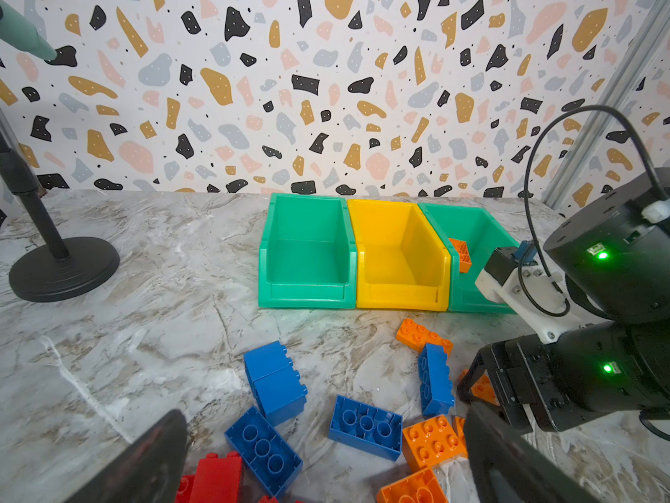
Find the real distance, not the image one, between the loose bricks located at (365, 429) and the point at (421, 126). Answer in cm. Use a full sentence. The actual distance between the loose bricks located at (365, 429) and the point at (421, 126) is close to 58.2 cm.
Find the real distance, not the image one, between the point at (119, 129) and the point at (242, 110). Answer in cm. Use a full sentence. The actual distance between the point at (119, 129) and the point at (242, 110) is close to 23.0 cm.
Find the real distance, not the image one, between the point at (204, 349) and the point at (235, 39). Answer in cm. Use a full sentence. The actual distance between the point at (204, 349) and the point at (235, 39) is close to 47.6 cm.
